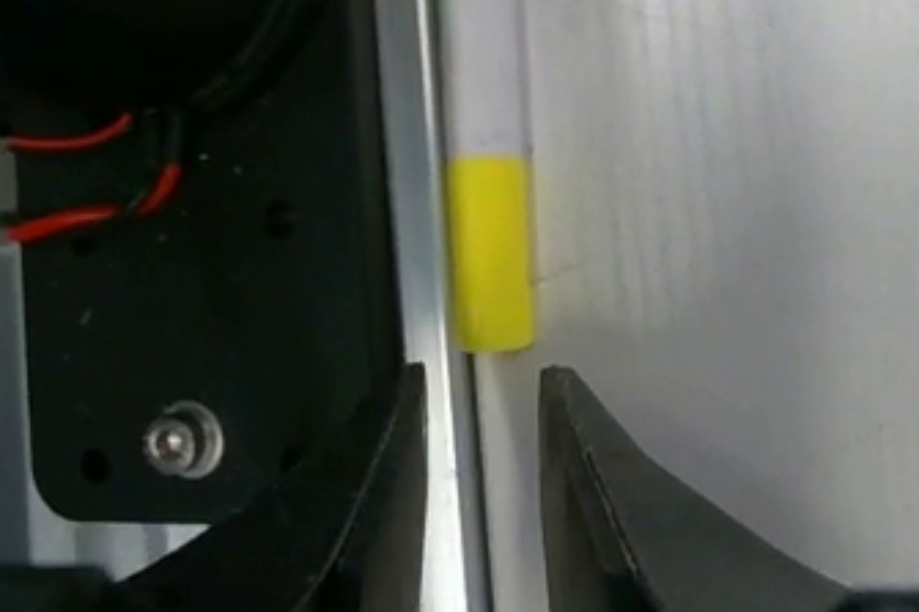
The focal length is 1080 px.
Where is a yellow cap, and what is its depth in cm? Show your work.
Location: (486, 187)
Edges: (487, 156), (495, 348)
Size in pixels = √((495 - 487)² + (348 - 156)²) = 192 px
Real size ≈ 3.0 cm
Depth = focal length · real size / size in pixels = 1080 · 3.0 / 192 = 16.9 cm
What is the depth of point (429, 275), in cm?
17.4
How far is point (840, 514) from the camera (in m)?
0.157
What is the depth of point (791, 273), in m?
0.160
